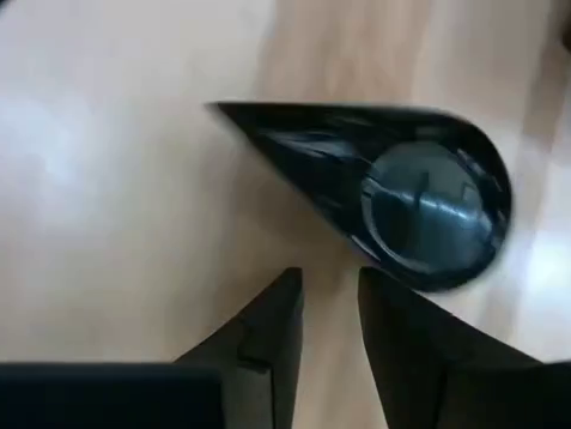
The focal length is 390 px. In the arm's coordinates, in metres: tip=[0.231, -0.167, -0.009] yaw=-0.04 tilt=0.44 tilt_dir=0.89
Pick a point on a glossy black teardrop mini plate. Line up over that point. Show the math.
Glossy black teardrop mini plate: pixel (402, 191)
Going straight down, the gripper lands at: (329, 285)
Error right in the image ≈ 0.012 m
Error up in the image ≈ 0.025 m
Image right, in the arm's axes = (cos(yaw), sin(yaw)) = (cos(-0.04), sin(-0.04)) = (0.999, -0.040)
Image up, in the arm's axes = (-sin(yaw), cos(yaw)) = (0.040, 0.999)
Move = error right × image right + error up × image up = 0.012 × (0.999, -0.040) + 0.025 × (0.040, 0.999) = (0.013, 0.024) m
Target = tip + move = (0.231, -0.167) + (0.013, 0.024) = (0.244, -0.143) m
Distance to move = √(0.013² + 0.024²) = 0.027 m
Already lined up (within 0.02 m)? 0.027 ≥ 0.02, so no
